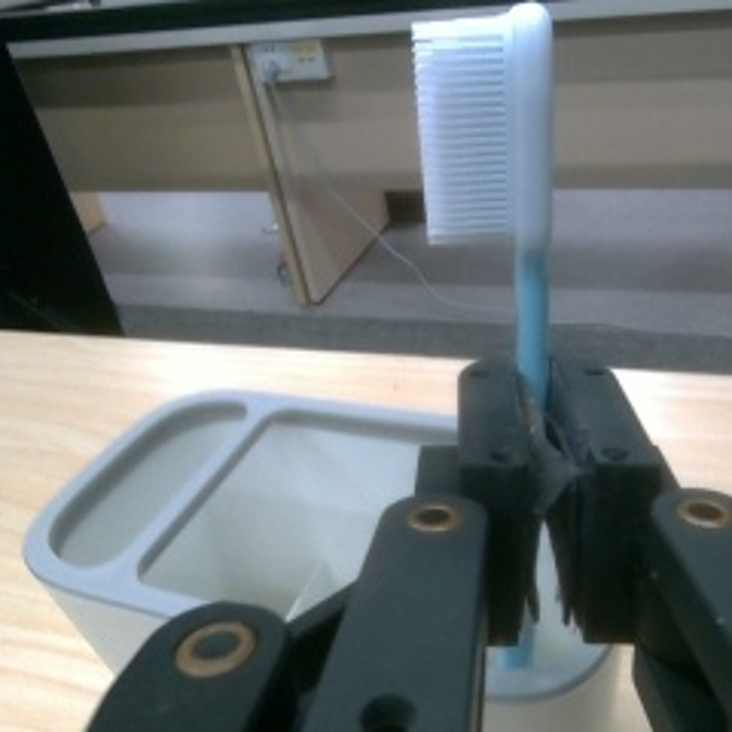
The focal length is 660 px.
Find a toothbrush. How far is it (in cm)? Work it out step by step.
Position in the image: (486, 89)
Edges: (427, 210), (549, 206)
Apparent size = √((549 − 427)² + (210 − 206)²) = 122 px
Real size ≈ 1.8 cm
Distance from the camera = focal length × real size ÷ apparent size = 660 × 1.8 ÷ 122 = 9.7 cm
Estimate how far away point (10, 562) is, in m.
0.31
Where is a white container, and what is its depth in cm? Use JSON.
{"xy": [224, 507], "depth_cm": 18.9}
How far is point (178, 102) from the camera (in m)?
1.58
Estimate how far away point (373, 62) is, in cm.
141.8
